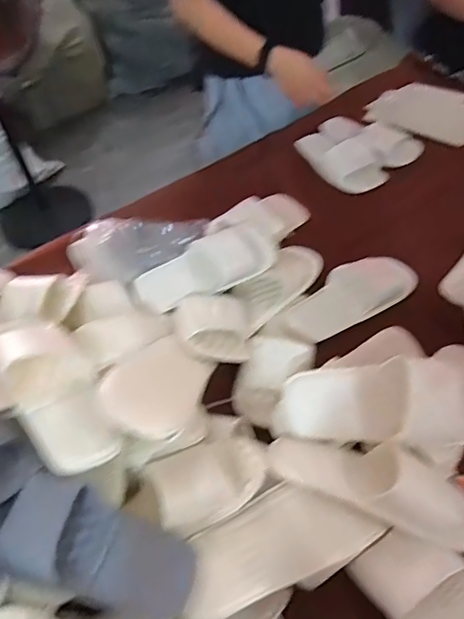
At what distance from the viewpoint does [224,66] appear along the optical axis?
1.131 meters

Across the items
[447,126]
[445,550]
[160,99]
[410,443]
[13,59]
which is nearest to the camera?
[445,550]

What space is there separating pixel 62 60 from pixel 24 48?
0.357 m

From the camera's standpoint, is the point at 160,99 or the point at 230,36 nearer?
the point at 230,36

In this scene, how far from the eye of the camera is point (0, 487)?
51.8 centimetres

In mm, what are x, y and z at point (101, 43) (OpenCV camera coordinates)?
(-660, -1346, 2497)

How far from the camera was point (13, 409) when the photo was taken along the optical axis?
0.549m

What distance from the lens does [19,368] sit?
58.2 cm

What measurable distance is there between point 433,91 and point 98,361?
1.030 metres

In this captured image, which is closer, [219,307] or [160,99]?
[219,307]

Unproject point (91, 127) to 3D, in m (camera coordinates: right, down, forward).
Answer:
(-0.735, -0.948, 2.573)

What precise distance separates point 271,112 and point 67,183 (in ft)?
4.840

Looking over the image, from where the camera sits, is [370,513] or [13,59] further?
[13,59]

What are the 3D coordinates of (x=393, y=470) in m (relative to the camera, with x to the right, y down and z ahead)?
(0.182, 0.181, 0.557)

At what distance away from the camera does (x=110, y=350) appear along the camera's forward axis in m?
0.644

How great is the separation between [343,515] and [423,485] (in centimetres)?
10.0

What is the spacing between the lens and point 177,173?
2.200 m

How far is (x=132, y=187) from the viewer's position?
2201 millimetres

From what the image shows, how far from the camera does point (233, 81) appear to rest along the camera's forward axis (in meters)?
1.104

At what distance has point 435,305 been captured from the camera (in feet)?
2.526

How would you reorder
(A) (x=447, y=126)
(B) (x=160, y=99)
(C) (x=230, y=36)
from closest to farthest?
(C) (x=230, y=36) → (A) (x=447, y=126) → (B) (x=160, y=99)

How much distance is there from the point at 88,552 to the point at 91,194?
199.4 cm

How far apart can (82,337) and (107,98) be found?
7.568 feet
